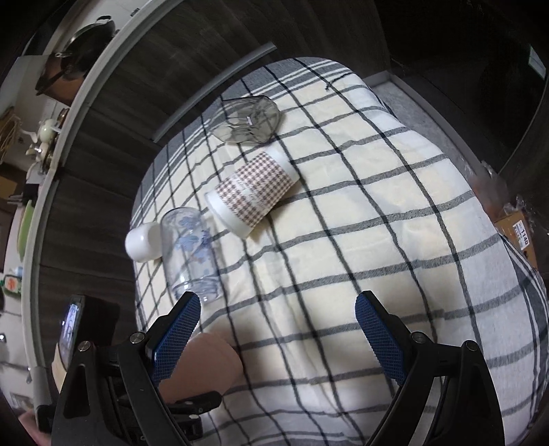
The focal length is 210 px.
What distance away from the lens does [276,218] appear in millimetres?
247

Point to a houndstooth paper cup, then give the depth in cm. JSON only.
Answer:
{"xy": [254, 192], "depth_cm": 20.7}

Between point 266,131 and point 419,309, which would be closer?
point 419,309

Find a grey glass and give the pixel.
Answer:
(245, 118)

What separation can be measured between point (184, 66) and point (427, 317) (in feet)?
2.644

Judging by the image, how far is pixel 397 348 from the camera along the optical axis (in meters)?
0.063

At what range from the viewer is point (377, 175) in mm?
197

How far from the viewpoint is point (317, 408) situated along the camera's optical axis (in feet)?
0.553

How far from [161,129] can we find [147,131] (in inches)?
2.40

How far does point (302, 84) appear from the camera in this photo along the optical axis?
0.919ft

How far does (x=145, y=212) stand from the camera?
0.419 metres

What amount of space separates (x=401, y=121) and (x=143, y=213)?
3.011 feet

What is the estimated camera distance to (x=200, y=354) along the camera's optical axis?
0.177m

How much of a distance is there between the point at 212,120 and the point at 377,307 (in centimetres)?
42.0

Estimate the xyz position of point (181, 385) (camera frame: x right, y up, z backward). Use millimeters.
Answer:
(-83, -131, -136)

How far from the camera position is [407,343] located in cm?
6.3

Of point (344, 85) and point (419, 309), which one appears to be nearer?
point (419, 309)

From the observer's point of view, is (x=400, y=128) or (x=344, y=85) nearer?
(x=400, y=128)

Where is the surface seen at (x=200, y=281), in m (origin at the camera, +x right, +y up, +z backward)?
(-0.087, -0.052, -0.225)
